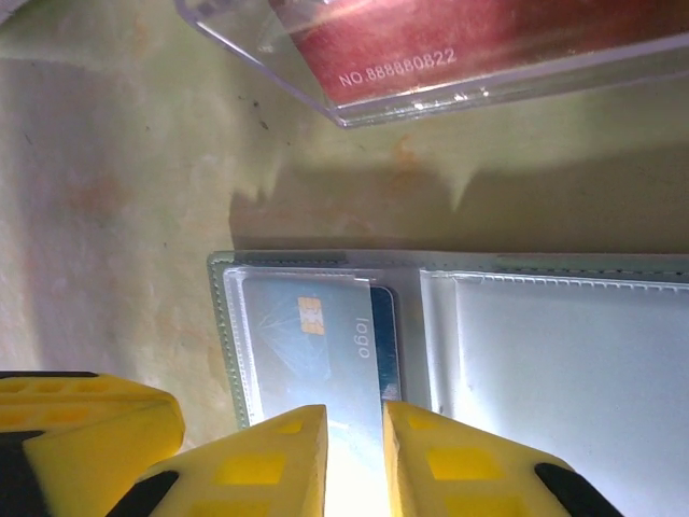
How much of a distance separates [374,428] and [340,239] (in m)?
0.054

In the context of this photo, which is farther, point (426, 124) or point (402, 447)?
point (426, 124)

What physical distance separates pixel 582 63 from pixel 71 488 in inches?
5.77

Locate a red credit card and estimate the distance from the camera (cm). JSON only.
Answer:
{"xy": [474, 37], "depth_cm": 7.6}

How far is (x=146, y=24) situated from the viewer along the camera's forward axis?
15.3 cm

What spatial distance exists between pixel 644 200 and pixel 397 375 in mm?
67

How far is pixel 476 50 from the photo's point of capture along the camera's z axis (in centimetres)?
7.9

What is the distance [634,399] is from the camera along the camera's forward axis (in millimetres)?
79

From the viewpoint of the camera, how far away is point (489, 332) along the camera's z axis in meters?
0.093

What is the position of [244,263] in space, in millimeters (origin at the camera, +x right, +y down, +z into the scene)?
(-34, 1, 139)

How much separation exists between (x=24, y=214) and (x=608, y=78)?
320 millimetres

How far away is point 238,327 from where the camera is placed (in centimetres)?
14.5

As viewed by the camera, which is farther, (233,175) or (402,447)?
(233,175)

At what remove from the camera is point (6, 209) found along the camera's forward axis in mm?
284

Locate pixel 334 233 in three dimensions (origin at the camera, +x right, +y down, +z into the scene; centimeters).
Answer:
(-0.4, -0.8, 12.3)

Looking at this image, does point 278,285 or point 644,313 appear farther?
point 278,285

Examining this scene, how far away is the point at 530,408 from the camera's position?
92mm

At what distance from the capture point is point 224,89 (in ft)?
0.449
